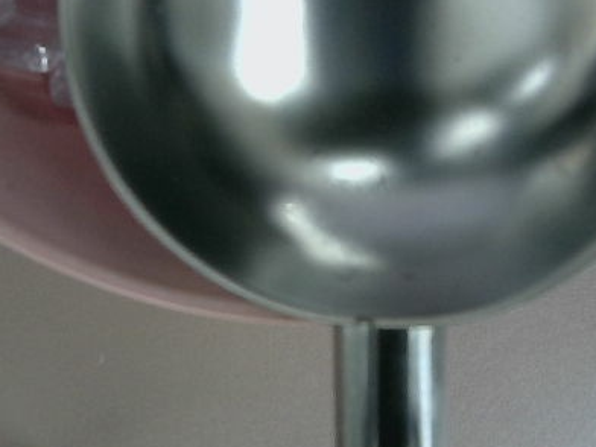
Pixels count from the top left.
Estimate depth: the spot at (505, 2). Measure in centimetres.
about 11.7 cm

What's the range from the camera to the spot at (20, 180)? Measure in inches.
about 5.0 in

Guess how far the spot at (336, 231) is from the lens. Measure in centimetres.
about 11.5 cm

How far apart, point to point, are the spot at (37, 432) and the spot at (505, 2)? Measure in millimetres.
about 191 mm

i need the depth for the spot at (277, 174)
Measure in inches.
about 4.6 in

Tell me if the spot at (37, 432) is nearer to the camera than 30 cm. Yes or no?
yes

